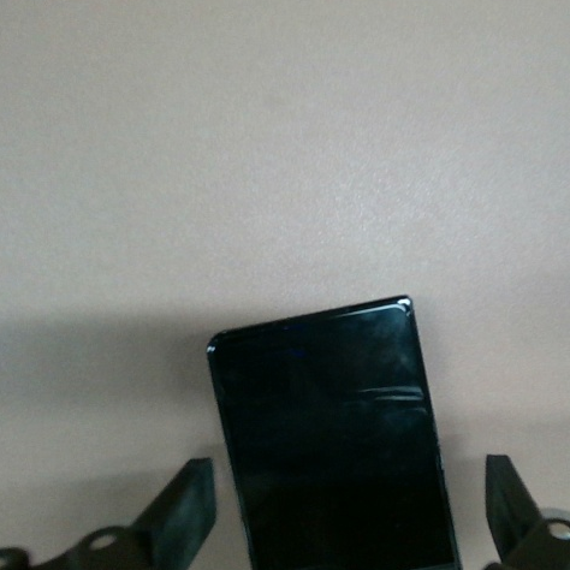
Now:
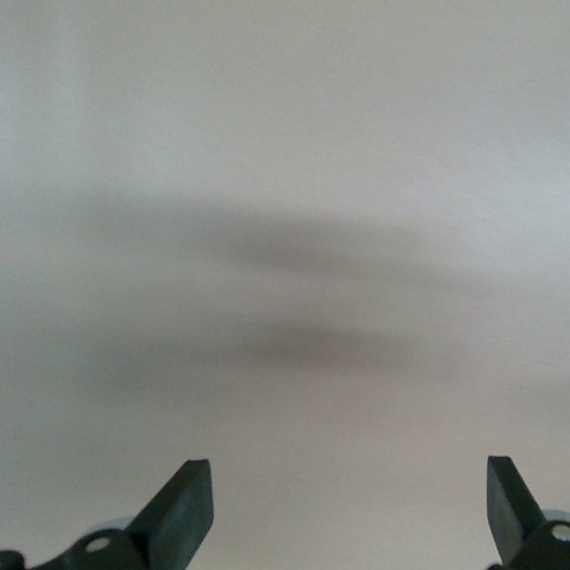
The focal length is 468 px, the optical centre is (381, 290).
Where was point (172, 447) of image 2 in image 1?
out of view
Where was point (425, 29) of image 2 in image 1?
out of view
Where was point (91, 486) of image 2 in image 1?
out of view
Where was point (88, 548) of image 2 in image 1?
on the gripper
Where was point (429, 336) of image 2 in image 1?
out of view
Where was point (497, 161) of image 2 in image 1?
out of view
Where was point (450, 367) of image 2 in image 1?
out of view
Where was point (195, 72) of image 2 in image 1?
out of view
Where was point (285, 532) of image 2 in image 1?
out of view
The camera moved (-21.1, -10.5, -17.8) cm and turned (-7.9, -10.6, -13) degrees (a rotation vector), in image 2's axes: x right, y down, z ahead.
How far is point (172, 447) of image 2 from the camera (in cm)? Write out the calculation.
Match in image 1: out of view, so can't triangulate
Depth by eye ≈ 36.8 cm
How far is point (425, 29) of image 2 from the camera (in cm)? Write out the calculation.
Match in image 1: out of view, so can't triangulate
Depth by eye ≈ 30.7 cm
